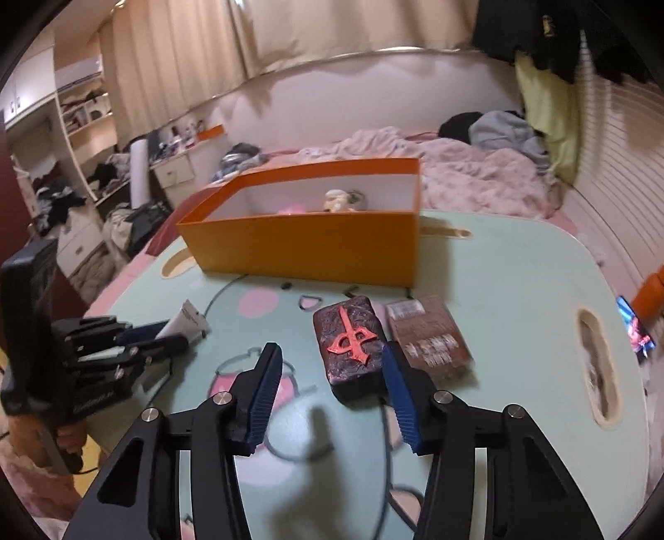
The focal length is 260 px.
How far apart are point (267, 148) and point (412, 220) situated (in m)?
1.67

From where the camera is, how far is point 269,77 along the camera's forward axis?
1139mm

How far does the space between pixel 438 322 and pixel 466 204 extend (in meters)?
0.58

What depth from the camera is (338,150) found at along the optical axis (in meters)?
1.02

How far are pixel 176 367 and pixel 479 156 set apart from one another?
3.995 ft

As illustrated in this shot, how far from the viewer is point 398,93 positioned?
1059mm

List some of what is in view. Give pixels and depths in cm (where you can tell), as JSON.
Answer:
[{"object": "tube", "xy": [186, 322], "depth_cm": 18.5}, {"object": "brown card pack", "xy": [429, 336], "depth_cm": 13.2}, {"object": "phone", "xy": [635, 332]}, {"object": "red symbol", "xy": [350, 345], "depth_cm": 13.4}]

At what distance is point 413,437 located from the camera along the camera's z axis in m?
0.07

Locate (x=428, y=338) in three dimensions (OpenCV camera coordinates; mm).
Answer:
(53, 31, 131)

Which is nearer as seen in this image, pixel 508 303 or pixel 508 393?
pixel 508 393

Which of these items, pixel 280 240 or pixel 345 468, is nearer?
pixel 345 468

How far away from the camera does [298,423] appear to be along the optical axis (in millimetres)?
129

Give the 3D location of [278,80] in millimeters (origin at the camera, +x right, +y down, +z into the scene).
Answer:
(-317, -1202, 1148)

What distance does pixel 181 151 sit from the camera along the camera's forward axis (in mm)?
1238

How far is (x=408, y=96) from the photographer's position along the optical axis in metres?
1.05

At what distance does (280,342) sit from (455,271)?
151 millimetres

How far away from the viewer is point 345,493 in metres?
0.10

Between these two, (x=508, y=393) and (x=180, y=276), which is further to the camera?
(x=180, y=276)
